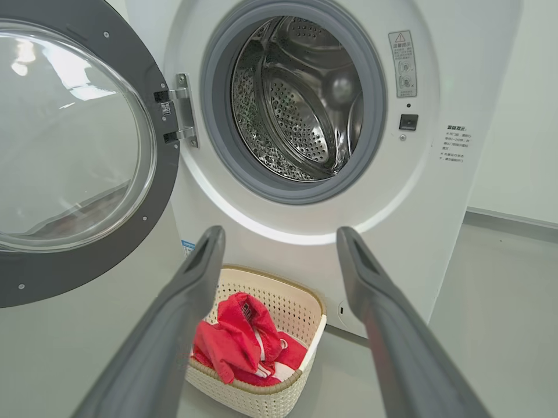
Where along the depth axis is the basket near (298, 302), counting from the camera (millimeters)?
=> Looks like 556 millimeters.
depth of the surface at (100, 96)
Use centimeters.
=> I'd estimate 36.2 centimeters.
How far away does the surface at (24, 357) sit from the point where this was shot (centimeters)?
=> About 56.0 centimeters from the camera.
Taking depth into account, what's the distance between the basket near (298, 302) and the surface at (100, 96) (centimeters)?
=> It's about 46.9 centimeters.
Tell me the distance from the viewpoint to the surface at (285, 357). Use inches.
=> Depth: 20.4 inches.
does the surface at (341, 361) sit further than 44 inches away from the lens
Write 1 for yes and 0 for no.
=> 0
